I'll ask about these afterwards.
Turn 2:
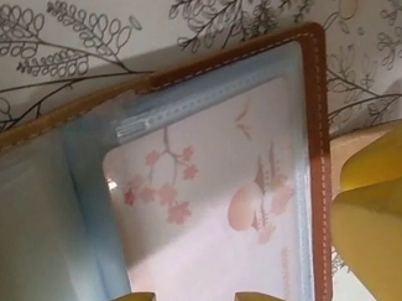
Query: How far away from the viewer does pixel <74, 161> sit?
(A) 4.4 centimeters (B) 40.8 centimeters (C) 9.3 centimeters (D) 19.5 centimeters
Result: (C)
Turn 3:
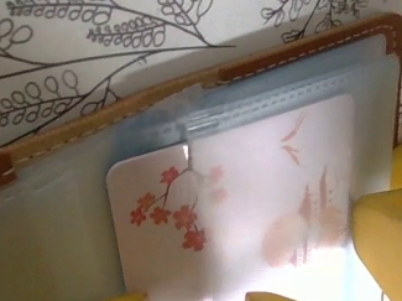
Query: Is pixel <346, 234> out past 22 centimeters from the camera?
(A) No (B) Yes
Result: (A)
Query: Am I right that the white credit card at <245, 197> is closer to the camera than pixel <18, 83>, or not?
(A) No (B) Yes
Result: (A)
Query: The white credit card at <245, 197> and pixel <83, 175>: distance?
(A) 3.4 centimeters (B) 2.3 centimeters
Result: (A)
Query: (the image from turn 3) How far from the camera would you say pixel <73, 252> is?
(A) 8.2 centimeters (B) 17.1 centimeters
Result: (A)
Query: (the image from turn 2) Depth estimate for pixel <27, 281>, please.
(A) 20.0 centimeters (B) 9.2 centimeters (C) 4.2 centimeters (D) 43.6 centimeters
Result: (B)
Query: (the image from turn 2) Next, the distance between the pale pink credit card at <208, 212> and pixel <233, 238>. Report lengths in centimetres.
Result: 1.3 centimeters
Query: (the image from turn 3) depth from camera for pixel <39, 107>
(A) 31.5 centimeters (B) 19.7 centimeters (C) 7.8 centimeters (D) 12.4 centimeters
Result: (C)
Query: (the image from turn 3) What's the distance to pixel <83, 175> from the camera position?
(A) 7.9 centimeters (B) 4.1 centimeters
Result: (A)
